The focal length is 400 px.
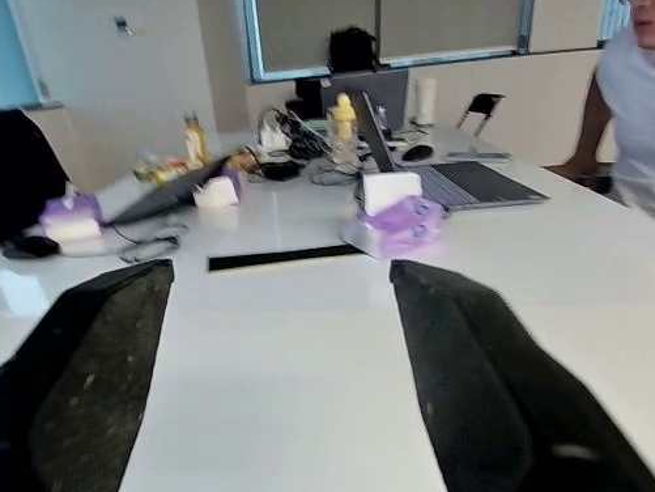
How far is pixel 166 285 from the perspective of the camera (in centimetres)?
9.4

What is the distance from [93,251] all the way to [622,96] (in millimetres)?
1061

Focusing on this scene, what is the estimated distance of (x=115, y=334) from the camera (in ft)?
0.224

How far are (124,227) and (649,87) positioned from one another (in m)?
1.042

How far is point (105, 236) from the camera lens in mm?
732

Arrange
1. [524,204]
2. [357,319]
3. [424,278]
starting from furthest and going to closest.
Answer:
1. [524,204]
2. [357,319]
3. [424,278]

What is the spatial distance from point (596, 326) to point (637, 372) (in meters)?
0.068

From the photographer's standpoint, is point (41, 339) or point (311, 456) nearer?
point (41, 339)

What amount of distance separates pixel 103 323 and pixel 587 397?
0.075 meters

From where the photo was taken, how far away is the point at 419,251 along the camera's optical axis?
0.598 m

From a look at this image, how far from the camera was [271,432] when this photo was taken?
1.021 ft

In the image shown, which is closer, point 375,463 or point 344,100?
point 375,463

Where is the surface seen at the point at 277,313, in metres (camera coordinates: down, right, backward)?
(0.080, -0.060, -0.467)

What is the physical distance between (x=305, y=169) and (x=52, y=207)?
61.2 centimetres

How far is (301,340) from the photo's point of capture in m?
0.417

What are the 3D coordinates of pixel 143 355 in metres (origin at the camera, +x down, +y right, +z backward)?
(0.023, -0.038, -0.079)

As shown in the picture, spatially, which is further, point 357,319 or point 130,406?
point 357,319

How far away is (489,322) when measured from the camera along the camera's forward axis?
67 mm

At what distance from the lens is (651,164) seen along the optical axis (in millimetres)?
834

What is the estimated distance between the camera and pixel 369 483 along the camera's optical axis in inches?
10.68

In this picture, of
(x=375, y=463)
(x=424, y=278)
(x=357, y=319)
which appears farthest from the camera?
(x=357, y=319)

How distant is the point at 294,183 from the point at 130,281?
3.085 ft

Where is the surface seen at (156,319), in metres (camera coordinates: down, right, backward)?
(0.017, -0.039, -0.087)
